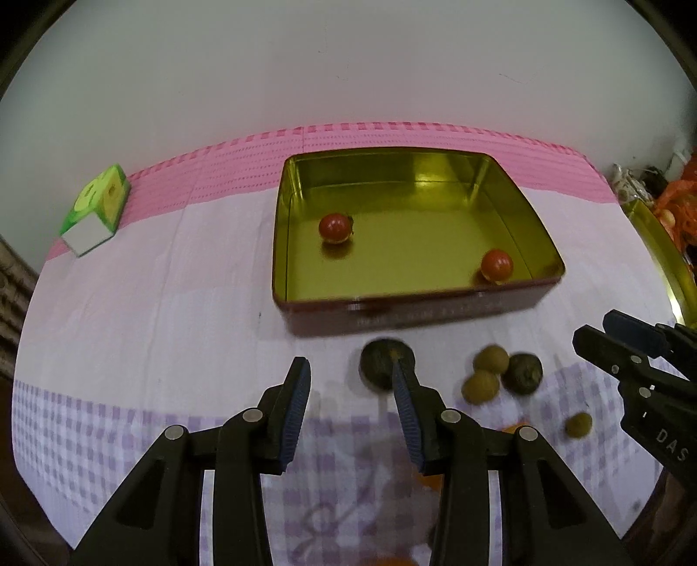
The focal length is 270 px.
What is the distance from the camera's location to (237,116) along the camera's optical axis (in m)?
0.328

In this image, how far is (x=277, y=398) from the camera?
8.7 cm

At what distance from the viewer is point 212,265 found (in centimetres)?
23.8

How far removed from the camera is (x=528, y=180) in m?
0.309

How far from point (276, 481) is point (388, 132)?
446 millimetres

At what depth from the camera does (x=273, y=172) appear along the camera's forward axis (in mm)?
309

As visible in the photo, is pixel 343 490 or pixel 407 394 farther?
pixel 343 490

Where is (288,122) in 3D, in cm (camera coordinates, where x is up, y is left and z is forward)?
(27.2, 9.6, 35.3)

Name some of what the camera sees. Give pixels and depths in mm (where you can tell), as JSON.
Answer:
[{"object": "red tin", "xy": [392, 311], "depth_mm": 176}, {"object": "green carton", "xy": [98, 204]}, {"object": "orange net bag", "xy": [679, 200]}]

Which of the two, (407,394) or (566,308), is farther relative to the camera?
(566,308)

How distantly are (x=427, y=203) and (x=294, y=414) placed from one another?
258 mm

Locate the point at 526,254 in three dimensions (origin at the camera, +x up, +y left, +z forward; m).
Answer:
(0.041, -0.182, 0.230)

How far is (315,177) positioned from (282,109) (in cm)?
18.2

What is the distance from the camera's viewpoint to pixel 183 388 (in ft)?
0.587

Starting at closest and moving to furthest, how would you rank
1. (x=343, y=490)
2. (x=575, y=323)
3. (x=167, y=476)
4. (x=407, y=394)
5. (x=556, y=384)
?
1. (x=167, y=476)
2. (x=407, y=394)
3. (x=343, y=490)
4. (x=556, y=384)
5. (x=575, y=323)

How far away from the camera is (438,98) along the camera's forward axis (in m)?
0.331

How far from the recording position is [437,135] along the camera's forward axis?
0.354 meters

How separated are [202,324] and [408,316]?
171 millimetres
